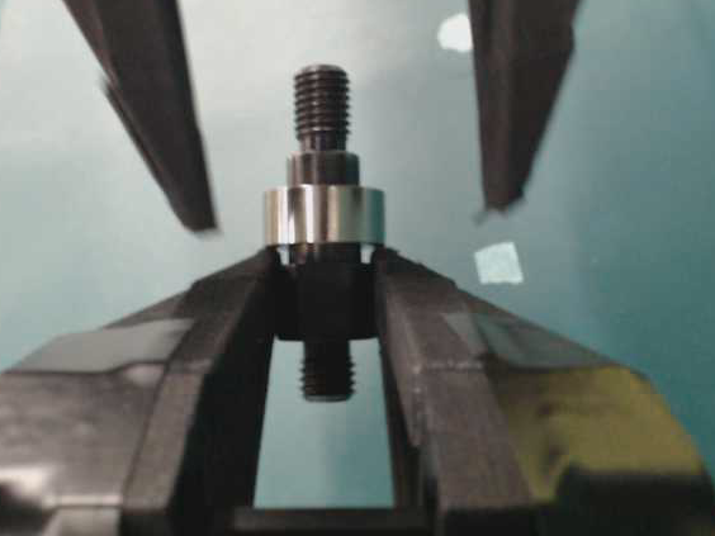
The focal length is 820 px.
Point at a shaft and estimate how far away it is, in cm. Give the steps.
Pixel: (323, 99)
Opposite edges: (319, 65), (330, 400)
Size in the image = sqrt((330 - 319)^2 + (400 - 65)^2) = 335 px
Physical size: about 6.5 cm
Distance from the camera = focal length * physical size / size in the image = 820 * 6.5 / 335 = 15.9 cm
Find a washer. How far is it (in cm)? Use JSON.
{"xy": [323, 216], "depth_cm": 15.6}
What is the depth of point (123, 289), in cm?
23.9
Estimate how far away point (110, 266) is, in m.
0.24
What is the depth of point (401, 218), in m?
0.23
